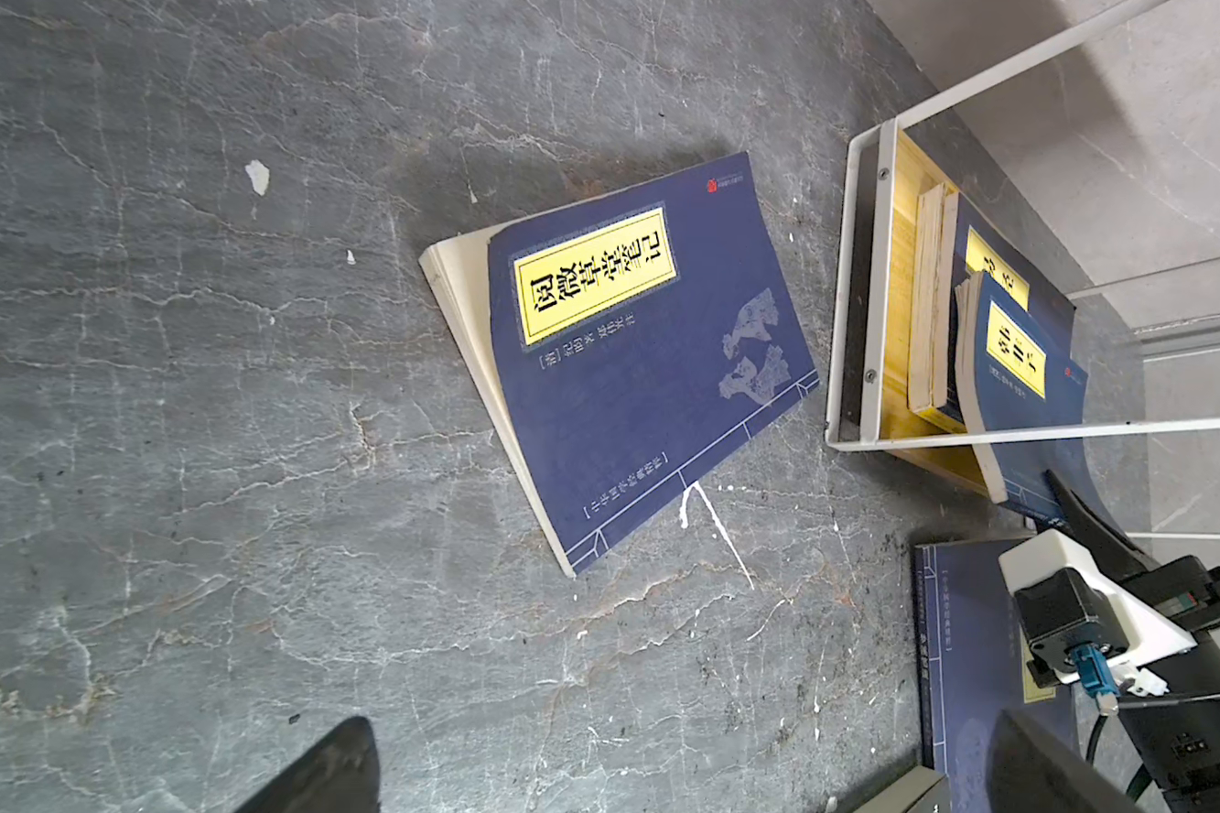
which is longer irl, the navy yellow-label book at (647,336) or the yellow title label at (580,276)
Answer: the navy yellow-label book
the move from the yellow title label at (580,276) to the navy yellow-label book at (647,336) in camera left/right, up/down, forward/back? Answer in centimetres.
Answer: 3 centimeters right, 2 centimeters down and 3 centimeters forward
